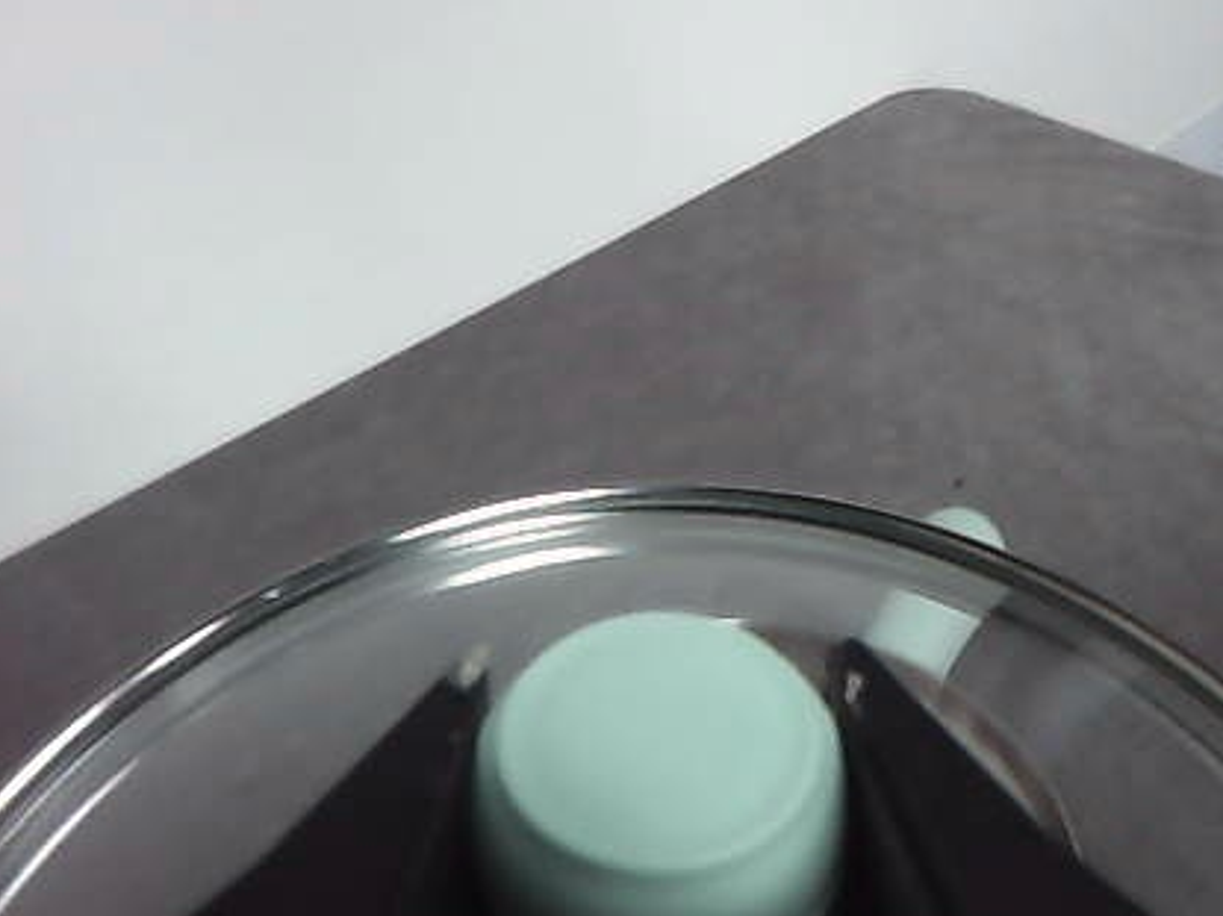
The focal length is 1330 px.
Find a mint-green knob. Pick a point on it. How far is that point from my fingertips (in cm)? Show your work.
Where the fingertips would meet: at (669, 696), depth ≈ 12.3 cm
Mint-green knob: at (658, 808), depth ≈ 9.8 cm
Ahead = object depth − fingertip depth = 9.8 − 12.3 = -2.5 cm
Right of the fingertips ≈ -0.1 cm
Down from the fingertips ≈ 0.2 cm
Distance = √(ahead² + right² + down²) = √((-2.5)² + (-0.1)² + 0.2²) = 2.5 cm
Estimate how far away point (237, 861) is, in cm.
14.7
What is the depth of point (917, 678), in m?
0.154
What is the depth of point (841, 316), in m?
0.775
